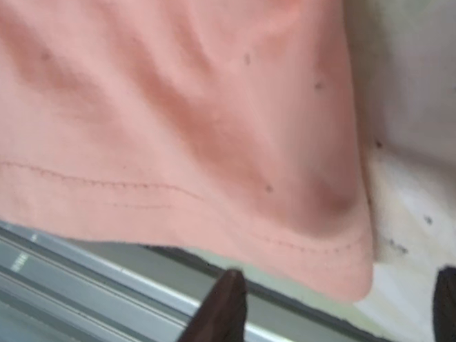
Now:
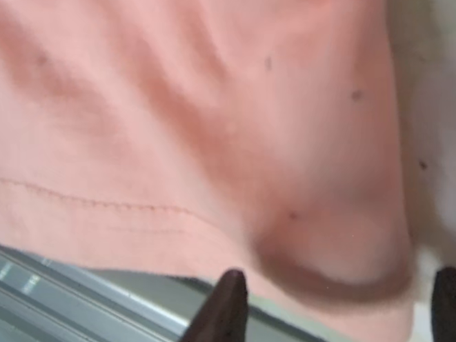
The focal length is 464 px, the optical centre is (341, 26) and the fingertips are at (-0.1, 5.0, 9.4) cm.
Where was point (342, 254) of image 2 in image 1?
[311, 222]
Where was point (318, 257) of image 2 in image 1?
[290, 225]
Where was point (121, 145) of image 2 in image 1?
[118, 130]
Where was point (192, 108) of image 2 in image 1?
[181, 98]
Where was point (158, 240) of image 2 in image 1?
[150, 214]
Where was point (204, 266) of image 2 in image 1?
[191, 237]
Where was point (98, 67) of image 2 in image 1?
[97, 63]
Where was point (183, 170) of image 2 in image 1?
[173, 152]
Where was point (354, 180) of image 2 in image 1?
[319, 157]
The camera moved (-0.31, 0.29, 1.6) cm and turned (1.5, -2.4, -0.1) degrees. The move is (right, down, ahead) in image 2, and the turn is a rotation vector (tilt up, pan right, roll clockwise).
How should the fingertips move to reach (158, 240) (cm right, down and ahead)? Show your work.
In image 1: (150, 214)
Lens distortion: small
Corrected for the turn = (150, 214) rotated by (-1.5, 2.4, 0.1) degrees = (170, 225)
Parallax in y = 225 − 240 = -15 px
Pixels from centre = 225 − 26 = 199 px
Depth = (focal length × move down − pixels from centre × move ahead) / parallax = (464 × 0.29 − 199 × 1.6) / (-15) = (134.56 − 318.4) / (-15) = -183.84 / (-15) = 12.3 cm
Right of the camera ≈ -4.8 cm
Down from the camera ≈ 5.2 cm
Offset = (right, down, depth) − fingertips = (-4.8, 5.2, 12.3) − (-0.1, 5.0, 9.4) = (-4.7, 0.2, 2.9) cm
Is that point where the fingertips would close? no
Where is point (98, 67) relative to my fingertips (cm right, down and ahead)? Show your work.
In image 1: (97, 63)
Lens distortion: small
Corrected for the turn = (97, 63) rotated by (-1.5, 2.4, 0.1) degrees = (121, 74)
Parallax in x = 121 − 98 = 23 px
Pixels from centre = 121 − 341 = -220 px
Depth = (focal length × move right − pixels from centre × move ahead) / parallax = (464 × (-0.31) − (-220) × 1.6) / 23 = (-143.84 − (-352)) / 23 = 208.16 / 23 = 9.1 cm
Right of the camera = (x − centre x) × depth / focal length = (98 − 341) × 9.1 / 464 = -4.8 cm
Down from the camera = (y − centre y) × depth / focal length = (67 − 26) × 9.1 / 464 = 0.8 cm
Offset = (right, down, depth) − fingertips = (-4.8, 0.8, 9.1) − (-0.1, 5.0, 9.4) = (-4.7, -4.2, -0.3) cm
Is that point where the fingertips would close? no
